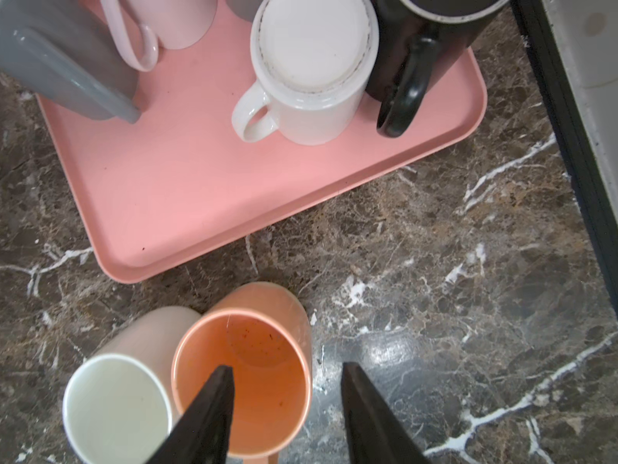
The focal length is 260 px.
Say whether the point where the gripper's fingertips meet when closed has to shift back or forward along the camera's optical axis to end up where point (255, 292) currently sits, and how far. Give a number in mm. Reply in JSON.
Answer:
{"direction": "forward", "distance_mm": 99}

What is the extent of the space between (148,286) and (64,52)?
190 millimetres

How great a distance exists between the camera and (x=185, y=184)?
24.4 cm

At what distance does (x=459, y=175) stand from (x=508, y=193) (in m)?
0.04

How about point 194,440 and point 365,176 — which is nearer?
point 194,440

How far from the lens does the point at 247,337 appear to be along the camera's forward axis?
243mm

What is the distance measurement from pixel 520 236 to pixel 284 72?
241mm

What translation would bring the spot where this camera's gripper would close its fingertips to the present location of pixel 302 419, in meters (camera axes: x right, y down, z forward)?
(0.004, 0.057, 0.064)

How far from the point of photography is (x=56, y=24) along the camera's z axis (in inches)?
6.44

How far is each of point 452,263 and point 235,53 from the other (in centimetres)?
27.3

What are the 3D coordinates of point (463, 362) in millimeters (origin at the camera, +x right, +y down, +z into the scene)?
(141, 113, 253)

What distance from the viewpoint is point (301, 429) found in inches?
10.10

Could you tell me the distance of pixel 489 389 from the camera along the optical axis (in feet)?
0.83

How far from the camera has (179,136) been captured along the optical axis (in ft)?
0.79

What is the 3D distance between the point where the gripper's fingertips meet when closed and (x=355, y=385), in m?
0.03

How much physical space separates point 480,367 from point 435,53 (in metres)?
0.25

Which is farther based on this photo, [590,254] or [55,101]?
[590,254]

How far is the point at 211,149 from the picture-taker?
0.24m

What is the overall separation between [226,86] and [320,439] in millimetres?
333

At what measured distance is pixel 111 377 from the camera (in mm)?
198

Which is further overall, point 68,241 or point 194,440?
point 68,241

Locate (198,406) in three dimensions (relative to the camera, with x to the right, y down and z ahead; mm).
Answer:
(-31, 45, 70)

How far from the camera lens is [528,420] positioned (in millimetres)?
255

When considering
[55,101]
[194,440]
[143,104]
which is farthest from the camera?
[143,104]

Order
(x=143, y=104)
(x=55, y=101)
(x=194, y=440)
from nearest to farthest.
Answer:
(x=194, y=440) < (x=55, y=101) < (x=143, y=104)

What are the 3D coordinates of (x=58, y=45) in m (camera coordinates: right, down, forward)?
(-0.174, -0.121, 0.164)

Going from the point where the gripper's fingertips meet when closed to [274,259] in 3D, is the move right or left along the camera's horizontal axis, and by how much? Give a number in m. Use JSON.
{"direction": "left", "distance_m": 0.026}
